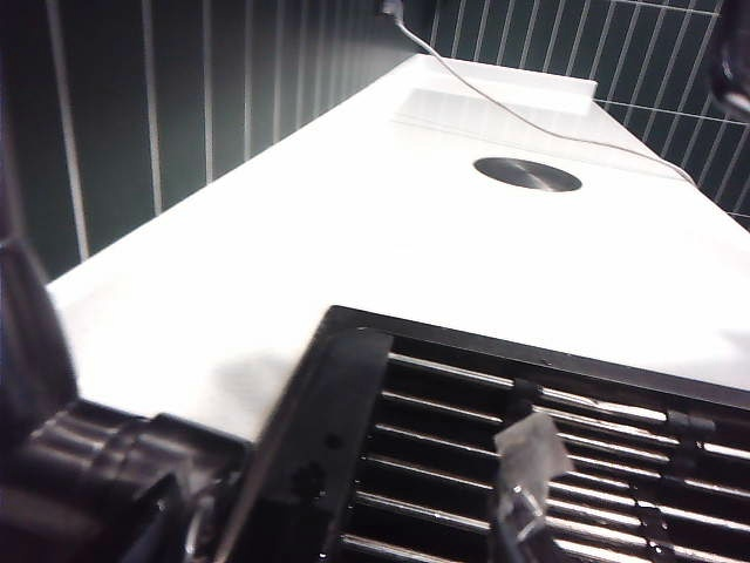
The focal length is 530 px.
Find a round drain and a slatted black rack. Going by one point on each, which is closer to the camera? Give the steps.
Round drain: pixel (511, 170), depth ≈ 83.8 cm
Slatted black rack: pixel (376, 469), depth ≈ 35.5 cm
Comparison: 35.5 < 83.8
Closer: slatted black rack
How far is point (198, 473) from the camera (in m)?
0.138
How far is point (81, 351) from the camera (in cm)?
28.9
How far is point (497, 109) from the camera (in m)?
1.316
